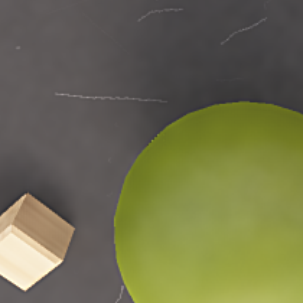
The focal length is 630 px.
Give me the difference in range between the spot at (87, 172) and the ball @ (244, 232), the first being farther.
Answer: 0.071 m
distance from the block @ (25, 242) to the ball @ (244, 232)?
Answer: 0.085 m
I'd like the distance from the camera to the block @ (25, 242).
Answer: 0.193 m
At what distance from the camera does the spot at (133, 201) appear?
Answer: 0.146 m
What's the distance from my viewpoint to the spot at (101, 195)?
Answer: 0.204 m
Guess how far the spot at (205, 74) is from the lens.
Answer: 0.177 m
